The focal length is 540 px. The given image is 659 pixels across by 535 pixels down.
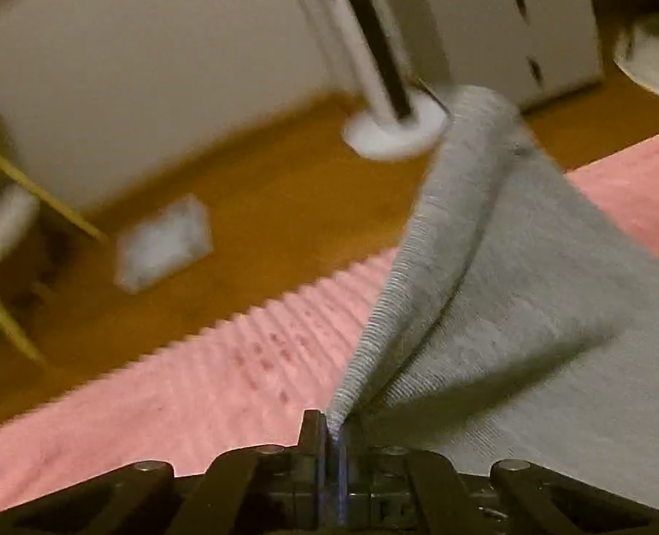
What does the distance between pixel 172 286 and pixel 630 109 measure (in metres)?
1.295

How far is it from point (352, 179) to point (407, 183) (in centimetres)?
17.0

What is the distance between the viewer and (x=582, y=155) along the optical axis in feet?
3.755

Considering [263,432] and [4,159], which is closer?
[263,432]

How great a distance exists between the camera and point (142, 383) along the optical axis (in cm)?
36.0

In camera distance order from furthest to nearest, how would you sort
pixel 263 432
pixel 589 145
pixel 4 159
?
pixel 4 159
pixel 589 145
pixel 263 432

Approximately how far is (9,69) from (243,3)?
0.794 meters

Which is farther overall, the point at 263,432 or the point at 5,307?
the point at 5,307

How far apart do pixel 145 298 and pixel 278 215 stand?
427 millimetres

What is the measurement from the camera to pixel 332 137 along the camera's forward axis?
65.06 inches

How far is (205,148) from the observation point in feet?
5.921

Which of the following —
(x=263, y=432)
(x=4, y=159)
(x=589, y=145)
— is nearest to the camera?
(x=263, y=432)

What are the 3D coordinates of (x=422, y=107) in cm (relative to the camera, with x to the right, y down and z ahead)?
(26.9, -46.7, 151.6)

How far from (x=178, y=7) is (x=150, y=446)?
1.567m

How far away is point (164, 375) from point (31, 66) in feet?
5.194

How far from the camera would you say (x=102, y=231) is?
1.776m

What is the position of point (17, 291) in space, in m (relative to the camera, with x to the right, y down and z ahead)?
(-1.043, 0.068, 1.593)

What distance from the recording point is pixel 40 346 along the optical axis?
1467mm

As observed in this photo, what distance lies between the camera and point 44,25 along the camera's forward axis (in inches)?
55.83

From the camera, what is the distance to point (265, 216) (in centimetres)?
147.8

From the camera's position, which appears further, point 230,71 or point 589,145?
point 230,71

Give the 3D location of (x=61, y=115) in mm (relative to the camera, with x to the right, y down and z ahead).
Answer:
(-891, -516, 1597)

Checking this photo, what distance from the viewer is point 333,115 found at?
1.770 m
